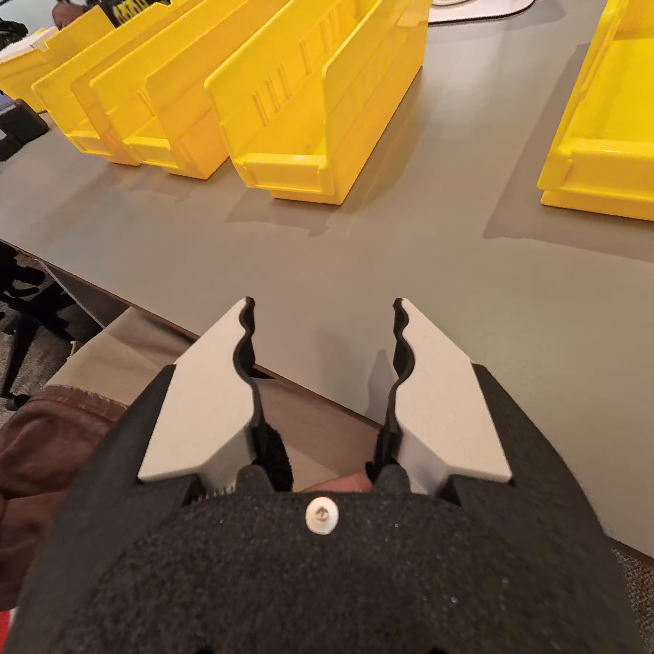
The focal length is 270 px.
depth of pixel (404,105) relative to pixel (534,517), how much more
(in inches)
10.3

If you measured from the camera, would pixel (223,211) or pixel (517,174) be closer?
pixel (517,174)

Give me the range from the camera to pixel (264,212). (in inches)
11.2

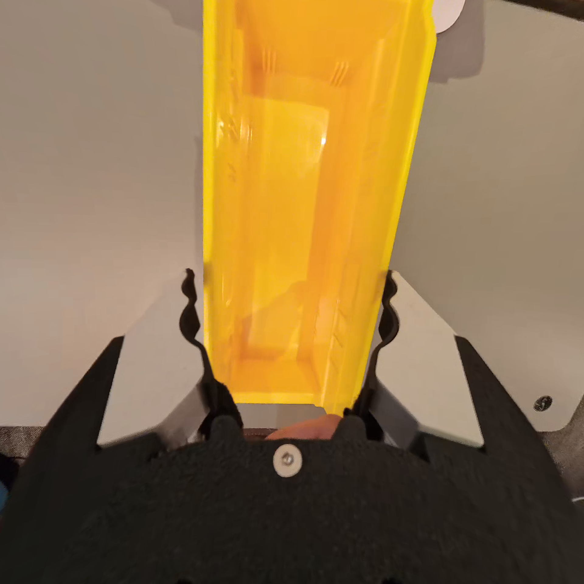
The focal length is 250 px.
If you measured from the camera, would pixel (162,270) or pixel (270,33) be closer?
pixel (270,33)

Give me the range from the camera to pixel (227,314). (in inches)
7.4

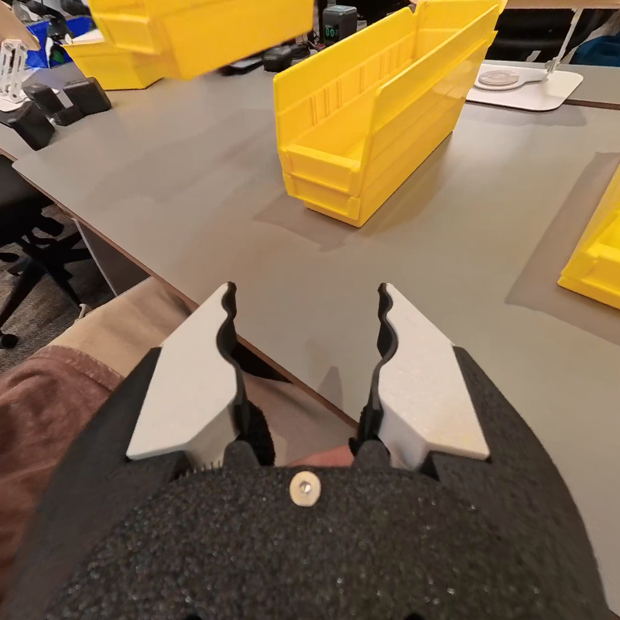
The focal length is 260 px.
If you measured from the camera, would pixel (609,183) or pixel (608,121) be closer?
pixel (609,183)

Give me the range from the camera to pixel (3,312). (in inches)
42.0

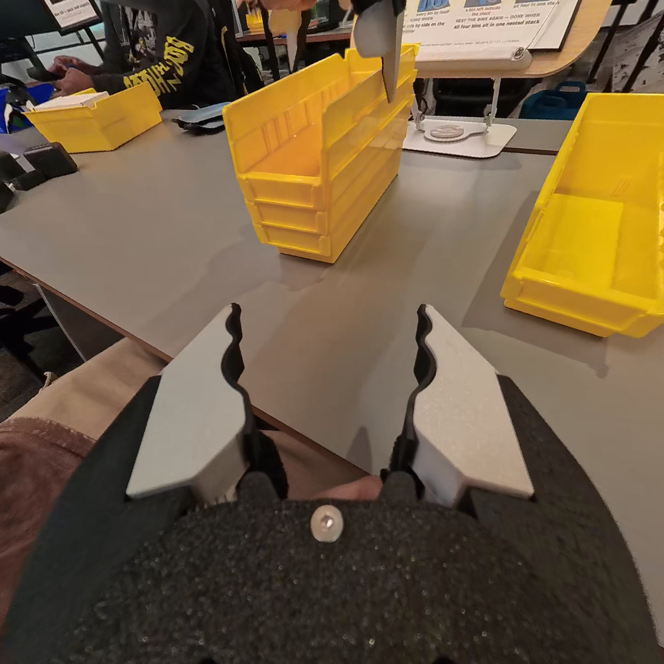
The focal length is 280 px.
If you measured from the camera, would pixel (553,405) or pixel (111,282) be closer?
pixel (553,405)

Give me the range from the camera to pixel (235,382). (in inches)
4.0

